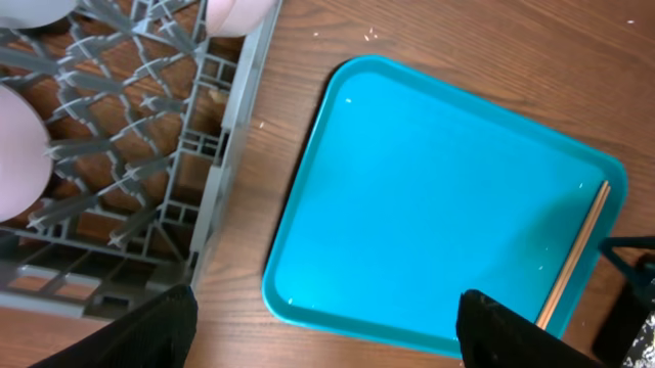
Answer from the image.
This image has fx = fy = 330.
Camera distance of pixel (184, 173)? Reply in plain English.
Answer:
Roughly 33cm from the viewpoint.
whats closer to the camera pixel (100, 158) or pixel (400, 84)
Reply in plain English.
Answer:
Pixel (100, 158) is nearer the lens.
What's the range from the camera to pixel (476, 283)? Reply in plain English.
Answer:
42cm.
what is distance of pixel (289, 157) to the camera
Reply in plain English.
Answer:
Estimated at 35cm.
Depth of pixel (430, 224) from the viewer? Reply in plain English.
Answer:
I'd say 40cm.
